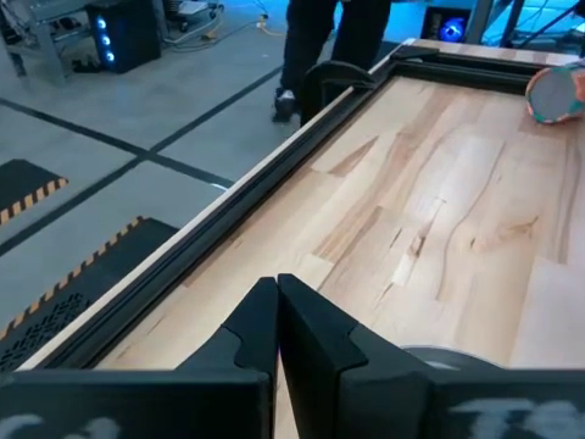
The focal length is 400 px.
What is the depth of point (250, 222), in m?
0.37
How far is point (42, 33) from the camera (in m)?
2.99
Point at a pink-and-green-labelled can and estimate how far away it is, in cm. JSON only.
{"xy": [573, 89], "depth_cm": 43.6}
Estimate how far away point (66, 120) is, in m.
2.64
